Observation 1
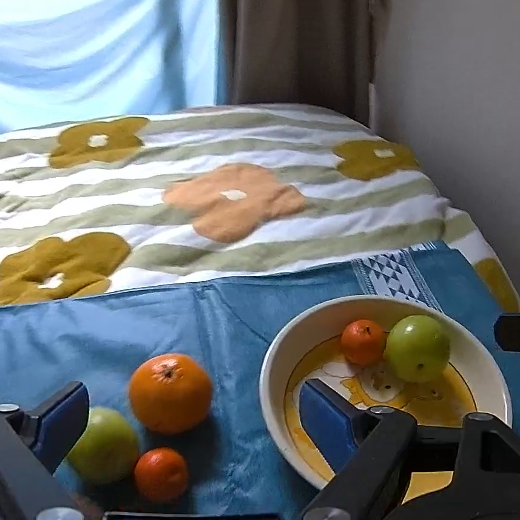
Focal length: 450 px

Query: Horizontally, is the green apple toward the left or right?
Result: Right.
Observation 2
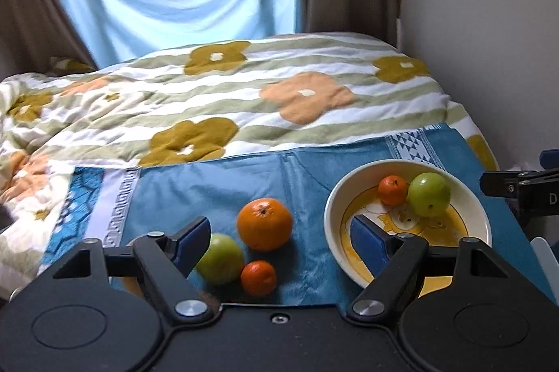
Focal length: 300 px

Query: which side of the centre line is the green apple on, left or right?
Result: Right.
